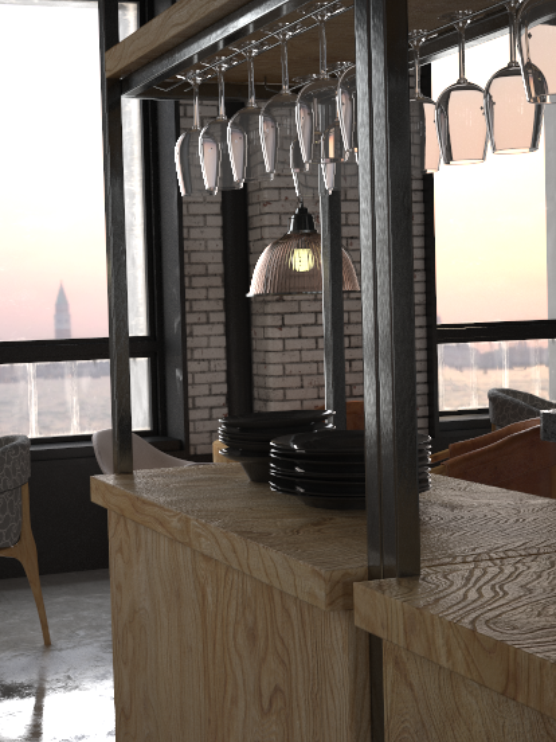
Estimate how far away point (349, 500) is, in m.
2.296
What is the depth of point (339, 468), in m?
2.291
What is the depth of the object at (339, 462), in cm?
231.2
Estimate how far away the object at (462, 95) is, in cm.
218.9
